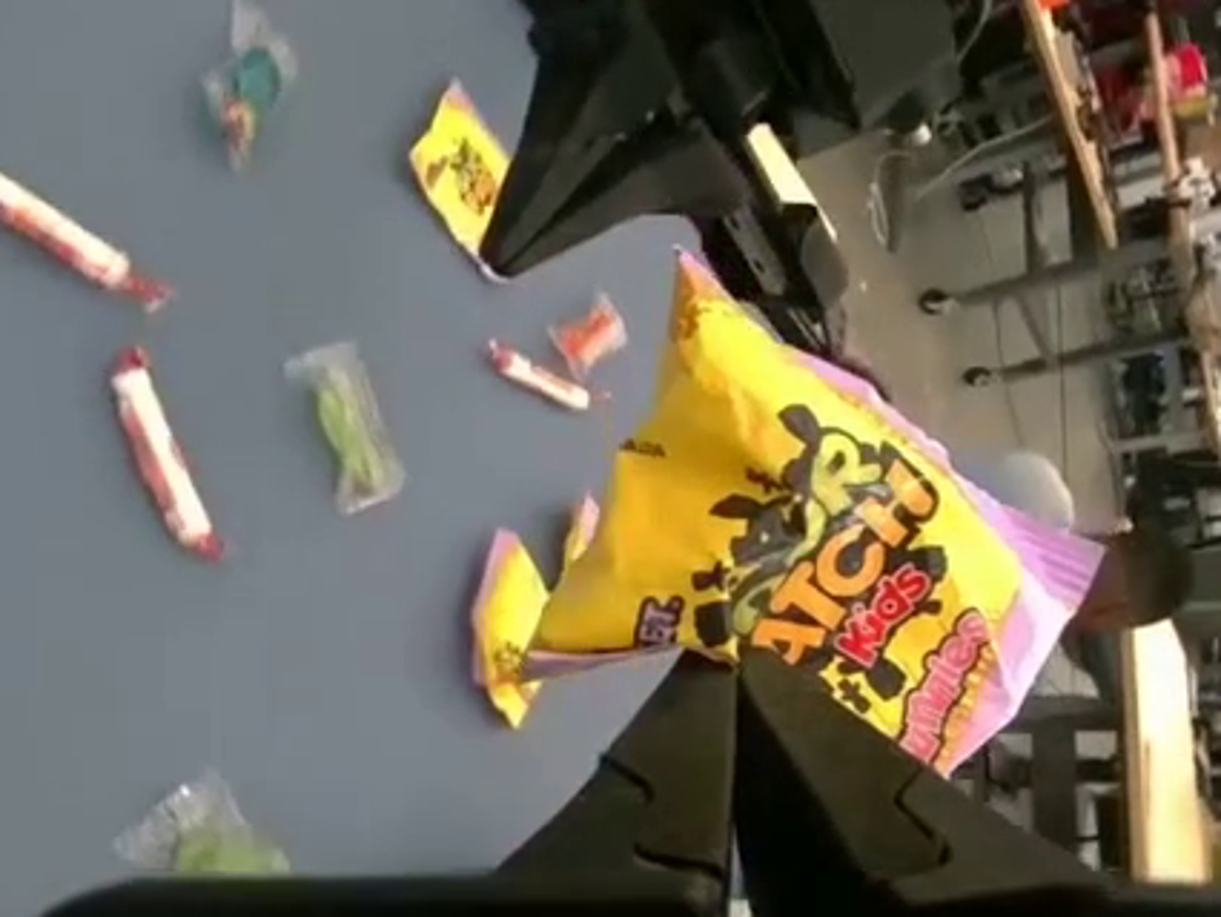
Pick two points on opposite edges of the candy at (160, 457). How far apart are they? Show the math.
Physical size ~ 7.5 cm
Endpoints: (120, 359), (200, 555)
Apparent size = sqrt((200 - 120)**2 + (555 - 359)**2) = 212 px
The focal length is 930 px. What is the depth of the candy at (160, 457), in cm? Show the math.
Depth = focal length * physical size / apparent size = 930 * 7.5 / 212 = 32.9 cm
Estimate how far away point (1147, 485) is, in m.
4.38
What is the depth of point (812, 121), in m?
0.29
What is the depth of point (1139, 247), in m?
3.29
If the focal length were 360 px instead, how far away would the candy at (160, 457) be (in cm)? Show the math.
Depth = focal length * physical size / apparent size = 360 * 7.5 / 212 = 12.7 cm
